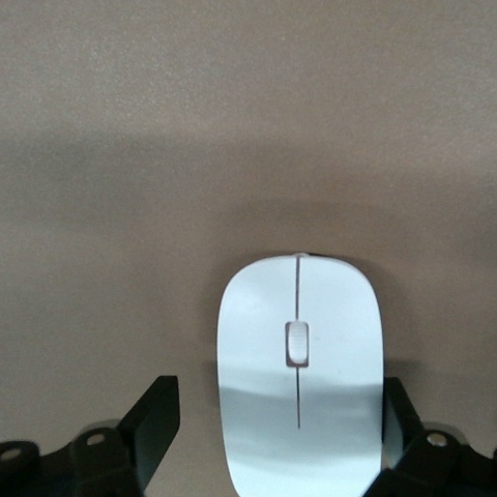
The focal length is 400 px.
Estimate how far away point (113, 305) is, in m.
0.16
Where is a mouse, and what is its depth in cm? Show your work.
Position in the image: (301, 333)
Opposite edges: (217, 375), (382, 375)
Size in pixels = 382 - 217 = 165 px
Physical size ≈ 5.5 cm
Distance = focal length × physical size / size in pixels = 400 × 5.5 / 165 = 13.3 cm
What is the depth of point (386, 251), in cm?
14.1
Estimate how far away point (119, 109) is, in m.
0.14
